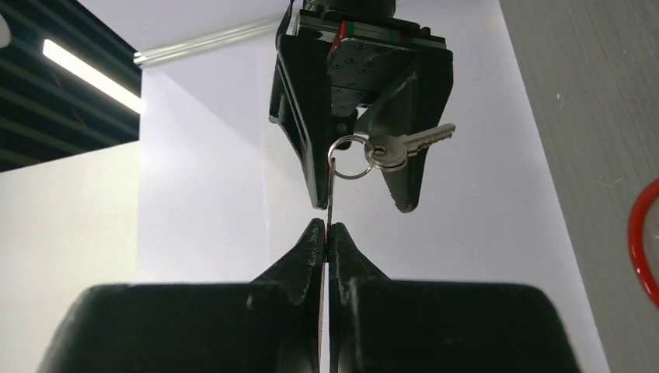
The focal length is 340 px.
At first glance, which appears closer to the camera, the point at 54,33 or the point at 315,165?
the point at 315,165

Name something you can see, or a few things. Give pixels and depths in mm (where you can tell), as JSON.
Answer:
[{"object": "flat key", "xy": [329, 193], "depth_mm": 151}, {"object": "key ring", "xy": [351, 177]}]

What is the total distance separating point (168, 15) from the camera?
842 millimetres

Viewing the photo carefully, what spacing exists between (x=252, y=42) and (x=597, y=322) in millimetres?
948

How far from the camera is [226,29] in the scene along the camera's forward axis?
0.889 meters

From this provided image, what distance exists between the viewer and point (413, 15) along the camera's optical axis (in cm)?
79.9

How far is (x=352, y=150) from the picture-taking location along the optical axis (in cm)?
74.6

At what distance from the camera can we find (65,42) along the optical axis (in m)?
2.648

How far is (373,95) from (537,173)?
0.574m

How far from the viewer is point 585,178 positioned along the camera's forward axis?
50.4 centimetres

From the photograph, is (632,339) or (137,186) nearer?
(632,339)

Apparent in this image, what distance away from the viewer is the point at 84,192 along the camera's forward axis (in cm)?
95.6

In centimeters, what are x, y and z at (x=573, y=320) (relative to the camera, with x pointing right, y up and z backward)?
(42.3, -22.8, -57.4)

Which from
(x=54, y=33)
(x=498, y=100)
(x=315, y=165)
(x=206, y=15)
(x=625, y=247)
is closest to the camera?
(x=315, y=165)

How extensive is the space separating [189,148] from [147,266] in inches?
12.11

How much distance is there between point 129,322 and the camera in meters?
0.032

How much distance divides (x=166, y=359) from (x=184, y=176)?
88.7 centimetres

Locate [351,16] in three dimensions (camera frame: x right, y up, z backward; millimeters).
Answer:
(11, 85, -166)
